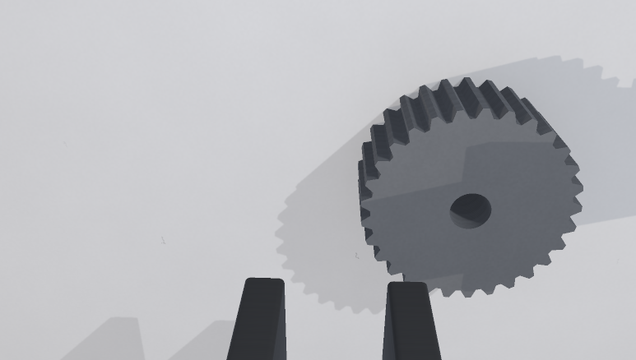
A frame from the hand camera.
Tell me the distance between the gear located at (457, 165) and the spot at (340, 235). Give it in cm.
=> 4.6 cm or so.
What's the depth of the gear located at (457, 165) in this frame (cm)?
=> Depth: 12.8 cm.
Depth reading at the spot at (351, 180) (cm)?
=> Looks like 15.4 cm.
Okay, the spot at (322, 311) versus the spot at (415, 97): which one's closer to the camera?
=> The spot at (415, 97) is closer.
